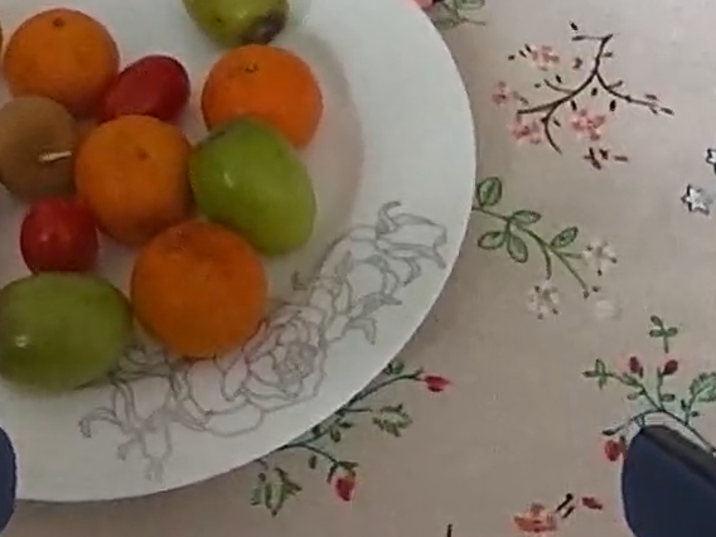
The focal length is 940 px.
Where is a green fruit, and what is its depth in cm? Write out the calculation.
Location: (250, 179)
Edge pixels: (197, 145), (314, 221)
Span in pixels = √((314 - 197)² + (221 - 145)²) = 140 px
Physical span ≈ 3.4 cm
Distance from the camera = focal length × physical span / span in pixels = 940 × 3.4 / 140 = 22.8 cm
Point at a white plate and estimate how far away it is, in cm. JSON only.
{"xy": [390, 156], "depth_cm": 25.3}
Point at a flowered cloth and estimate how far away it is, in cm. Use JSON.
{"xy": [677, 242], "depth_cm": 25.3}
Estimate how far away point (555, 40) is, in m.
0.30
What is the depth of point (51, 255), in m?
0.22
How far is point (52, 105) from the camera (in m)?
0.24
